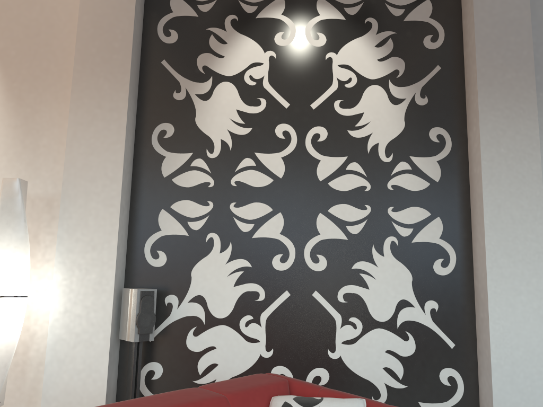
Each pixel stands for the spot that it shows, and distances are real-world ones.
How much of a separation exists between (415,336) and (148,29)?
2932 mm

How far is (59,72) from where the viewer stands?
11.4 ft

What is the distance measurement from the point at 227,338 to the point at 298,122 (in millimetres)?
1601

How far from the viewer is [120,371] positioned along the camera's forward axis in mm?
3140

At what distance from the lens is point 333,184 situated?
131 inches

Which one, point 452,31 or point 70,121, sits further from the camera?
point 452,31

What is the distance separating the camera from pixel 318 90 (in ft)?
11.3

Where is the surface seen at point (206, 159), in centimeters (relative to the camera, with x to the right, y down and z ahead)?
(-47, -31, 337)

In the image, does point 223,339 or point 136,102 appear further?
point 136,102

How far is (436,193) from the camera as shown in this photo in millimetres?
3322

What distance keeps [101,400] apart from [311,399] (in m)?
1.63

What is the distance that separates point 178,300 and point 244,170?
1.01 metres

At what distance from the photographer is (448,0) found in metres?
3.56

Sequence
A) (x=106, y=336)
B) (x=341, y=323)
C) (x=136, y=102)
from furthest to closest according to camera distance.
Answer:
(x=136, y=102)
(x=341, y=323)
(x=106, y=336)

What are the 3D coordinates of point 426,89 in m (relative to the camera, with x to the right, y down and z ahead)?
(1.13, -0.84, 3.44)

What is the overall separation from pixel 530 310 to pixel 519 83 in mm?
1527

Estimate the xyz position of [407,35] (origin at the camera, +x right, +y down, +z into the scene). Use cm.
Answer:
(102, -125, 351)

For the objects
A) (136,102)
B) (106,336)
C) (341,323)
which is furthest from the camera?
(136,102)

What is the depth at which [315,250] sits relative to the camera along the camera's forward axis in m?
3.26

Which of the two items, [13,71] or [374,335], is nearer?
[374,335]

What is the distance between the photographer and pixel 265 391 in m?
2.04

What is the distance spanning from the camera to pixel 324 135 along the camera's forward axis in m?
3.39

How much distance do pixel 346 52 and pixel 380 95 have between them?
42cm
